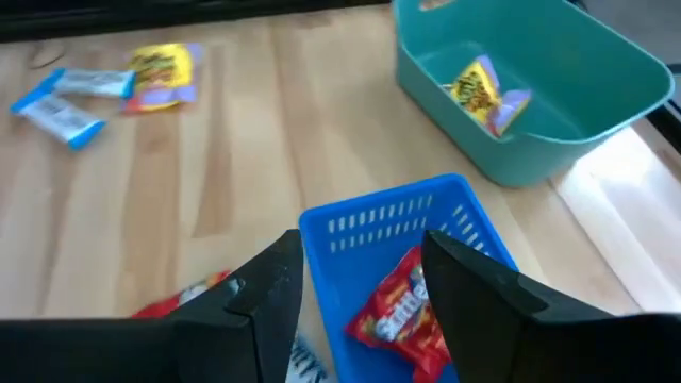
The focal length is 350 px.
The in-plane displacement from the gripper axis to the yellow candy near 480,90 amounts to 11.9 cm to the right and 2.8 cm up.
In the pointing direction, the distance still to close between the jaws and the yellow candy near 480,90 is 23.2 cm.
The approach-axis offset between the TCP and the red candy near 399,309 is 8.8 cm.
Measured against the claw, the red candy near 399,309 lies right.
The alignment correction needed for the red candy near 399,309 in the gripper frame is 2.9 cm to the right and 9.7 cm down.
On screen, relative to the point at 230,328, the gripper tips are higher.
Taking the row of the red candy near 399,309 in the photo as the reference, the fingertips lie above it.
